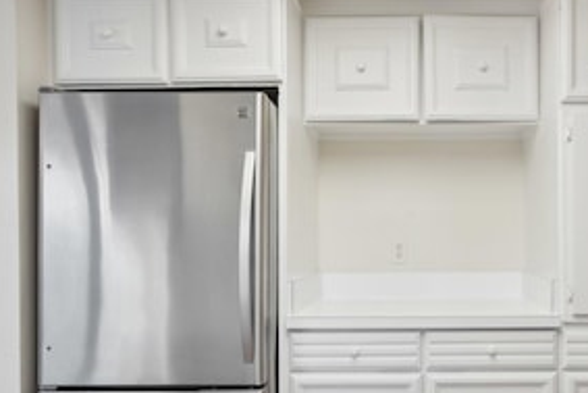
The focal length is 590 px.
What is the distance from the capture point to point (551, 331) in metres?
2.01

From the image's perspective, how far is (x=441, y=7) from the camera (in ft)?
7.96

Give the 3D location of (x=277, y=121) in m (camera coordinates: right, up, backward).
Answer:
(-0.04, 0.27, -2.24)

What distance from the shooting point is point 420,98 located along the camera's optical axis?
239 cm

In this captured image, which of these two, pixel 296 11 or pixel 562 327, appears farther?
pixel 296 11

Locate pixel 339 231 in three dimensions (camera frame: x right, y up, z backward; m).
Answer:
(0.23, -0.17, -2.77)

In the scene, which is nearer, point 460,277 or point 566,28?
point 566,28

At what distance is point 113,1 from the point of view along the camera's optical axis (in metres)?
2.41

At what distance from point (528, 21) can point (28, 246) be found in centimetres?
206

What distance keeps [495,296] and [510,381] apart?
0.61 m

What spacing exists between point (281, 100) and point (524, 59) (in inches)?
39.4

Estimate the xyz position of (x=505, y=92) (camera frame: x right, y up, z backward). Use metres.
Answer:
(0.87, 0.43, -2.32)

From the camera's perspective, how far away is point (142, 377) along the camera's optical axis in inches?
82.4

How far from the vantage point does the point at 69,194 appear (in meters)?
2.19

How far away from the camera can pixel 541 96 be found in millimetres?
2291

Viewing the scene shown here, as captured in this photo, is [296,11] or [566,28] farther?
[296,11]

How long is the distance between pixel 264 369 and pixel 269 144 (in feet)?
2.59

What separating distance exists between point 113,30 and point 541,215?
1.77 m

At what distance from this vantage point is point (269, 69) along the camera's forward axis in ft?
7.45

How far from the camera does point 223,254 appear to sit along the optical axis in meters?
2.08

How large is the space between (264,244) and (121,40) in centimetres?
93
